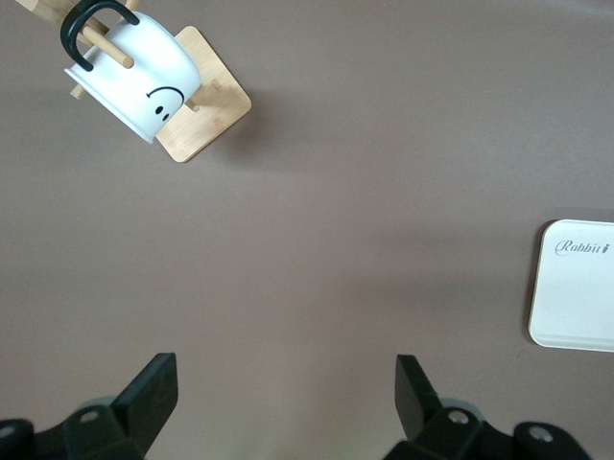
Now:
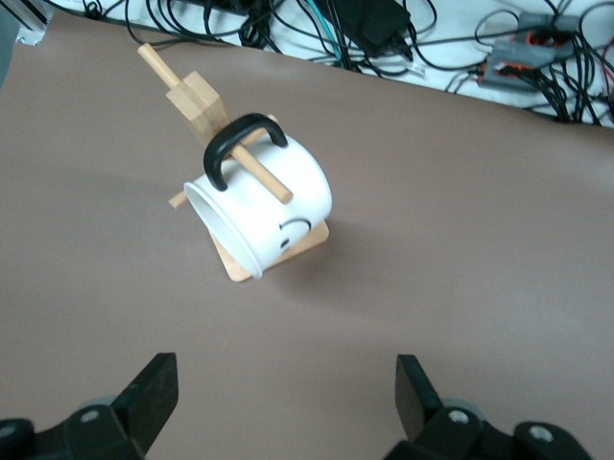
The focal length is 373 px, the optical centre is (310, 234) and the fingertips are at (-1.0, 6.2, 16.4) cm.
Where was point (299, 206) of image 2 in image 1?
[165, 75]
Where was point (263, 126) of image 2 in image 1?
[103, 5]
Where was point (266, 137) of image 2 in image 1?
[121, 18]
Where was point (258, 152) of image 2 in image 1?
[116, 33]
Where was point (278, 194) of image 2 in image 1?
[120, 61]
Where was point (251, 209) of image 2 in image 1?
[119, 83]
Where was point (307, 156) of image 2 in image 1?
[158, 28]
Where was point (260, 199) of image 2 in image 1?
[122, 73]
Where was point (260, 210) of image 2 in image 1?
[126, 81]
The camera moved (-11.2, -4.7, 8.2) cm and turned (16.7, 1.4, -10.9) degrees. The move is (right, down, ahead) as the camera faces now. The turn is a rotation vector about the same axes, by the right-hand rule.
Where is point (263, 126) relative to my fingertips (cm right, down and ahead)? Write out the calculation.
In image 1: (103, 5)
Lens distortion: small
Corrected for the turn = (103, 5) rotated by (-16.7, -1.4, 10.9) degrees = (151, 103)
Shift in x = 151 − 263 = -112 px
Pixels from centre = 151 − 310 = -159 px
Depth = (focal length × move right − pixels from centre × move ahead) / shift = (373 × (-11.2) − (-159) × 8.2) / (-112) = (-4177.6 − (-1303.8)) / (-112) = -2873.8 / (-112) = 25.7 cm
Right of the camera = (x − centre x) × depth / focal length = (263 − 310) × 25.7 / 373 = -3.2 cm
Down from the camera = (y − centre y) × depth / focal length = (126 − 234) × 25.7 / 373 = -7.4 cm
Offset = (right, down, depth) − fingertips = (-3.2, -7.4, 25.7) − (-1.0, 6.2, 16.4) = (-2.2, -13.6, 9.3) cm
Would closing now pinch that exact spot? no
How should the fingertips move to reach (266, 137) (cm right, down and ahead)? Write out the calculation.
In image 1: (121, 18)
Lens distortion: small
Corrected for the turn = (121, 18) rotated by (-16.7, -1.4, 10.9) degrees = (163, 116)
Shift in x = 163 − 266 = -103 px
Pixels from centre = 163 − 310 = -147 px
Depth = (focal length × move right − pixels from centre × move ahead) / shift = (373 × (-11.2) − (-147) × 8.2) / (-103) = (-4177.6 − (-1205.4)) / (-103) = -2972.2 / (-103) = 28.9 cm
Right of the camera = (x − centre x) × depth / focal length = (266 − 310) × 28.9 / 373 = -3.4 cm
Down from the camera = (y − centre y) × depth / focal length = (137 − 234) × 28.9 / 373 = -7.5 cm
Offset = (right, down, depth) − fingertips = (-3.4, -7.5, 28.9) − (-1.0, 6.2, 16.4) = (-2.4, -13.7, 12.5) cm
Would closing now pinch that exact spot? no
